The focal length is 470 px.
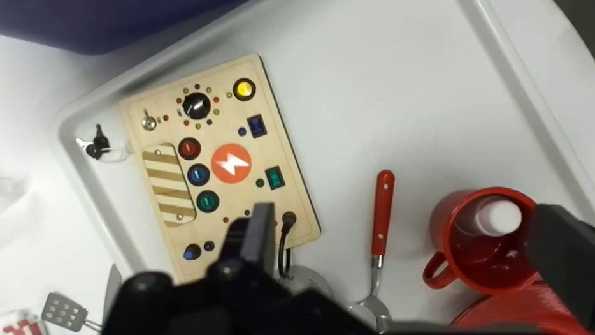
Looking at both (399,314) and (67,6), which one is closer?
(67,6)

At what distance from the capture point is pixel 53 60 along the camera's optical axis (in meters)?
0.531

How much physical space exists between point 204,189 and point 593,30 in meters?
1.185

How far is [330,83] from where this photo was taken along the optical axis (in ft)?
1.631

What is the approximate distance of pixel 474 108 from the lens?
0.480 metres

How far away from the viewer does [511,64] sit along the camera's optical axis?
454 mm

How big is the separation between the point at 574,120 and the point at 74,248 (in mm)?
552

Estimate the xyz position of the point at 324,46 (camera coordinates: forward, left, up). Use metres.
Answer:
(0.497, -0.029, 0.129)

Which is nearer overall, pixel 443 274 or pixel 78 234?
pixel 443 274

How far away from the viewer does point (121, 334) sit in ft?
0.297

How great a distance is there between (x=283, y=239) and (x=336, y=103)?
154 mm

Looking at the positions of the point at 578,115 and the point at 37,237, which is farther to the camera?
the point at 37,237

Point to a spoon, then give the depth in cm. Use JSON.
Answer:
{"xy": [383, 210], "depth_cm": 48.3}

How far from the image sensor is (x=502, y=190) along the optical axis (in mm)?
403

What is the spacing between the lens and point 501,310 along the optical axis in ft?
1.531

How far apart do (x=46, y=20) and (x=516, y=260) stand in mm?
460

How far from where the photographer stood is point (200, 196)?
48.2 cm

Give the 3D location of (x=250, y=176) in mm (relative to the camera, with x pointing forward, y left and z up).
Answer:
(480, 48, -9)
